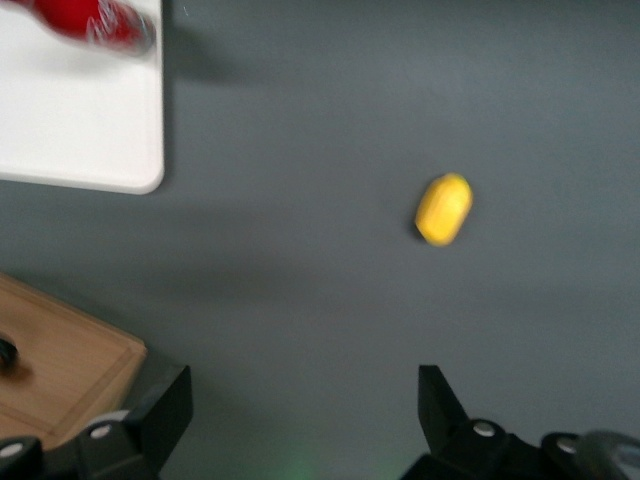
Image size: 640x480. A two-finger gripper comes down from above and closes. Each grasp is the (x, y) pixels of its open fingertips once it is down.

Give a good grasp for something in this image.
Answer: [[419, 238], [461, 174]]

